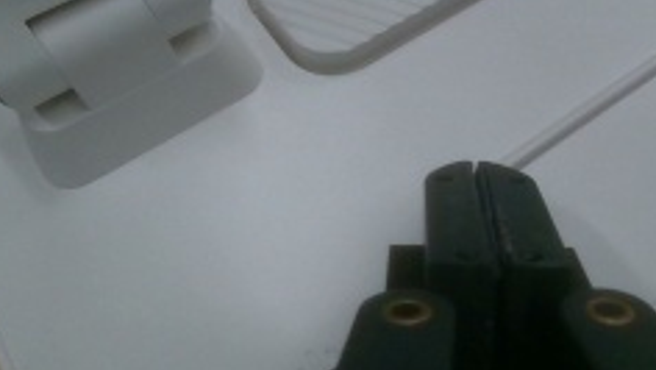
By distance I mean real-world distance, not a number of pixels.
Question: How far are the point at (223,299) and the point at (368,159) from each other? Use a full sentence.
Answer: In the real scene, the point at (223,299) and the point at (368,159) are separated by 38 mm, point to point.

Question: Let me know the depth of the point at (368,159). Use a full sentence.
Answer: The point at (368,159) lies at roughly 123 mm from the camera.

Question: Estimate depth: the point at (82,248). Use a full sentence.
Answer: The z-distance from the camera to the point at (82,248) is 124 mm.

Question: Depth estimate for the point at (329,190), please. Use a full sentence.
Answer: Looking through the camera, the point at (329,190) is about 121 mm away.

